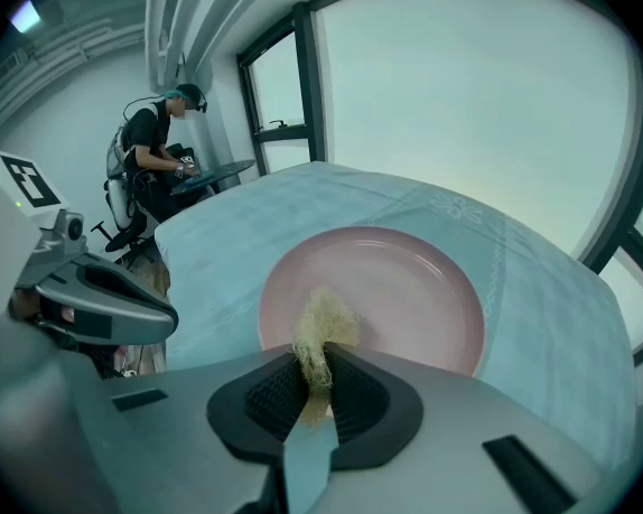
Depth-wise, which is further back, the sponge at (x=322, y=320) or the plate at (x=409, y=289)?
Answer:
plate
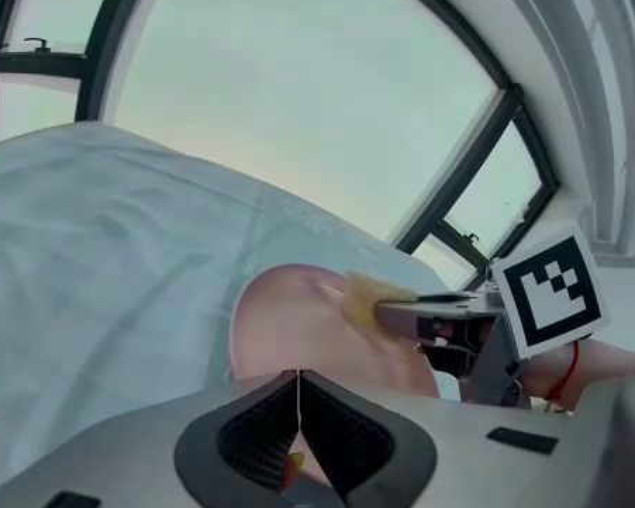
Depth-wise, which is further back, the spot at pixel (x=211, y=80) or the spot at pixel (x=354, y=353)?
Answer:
spot at pixel (x=211, y=80)
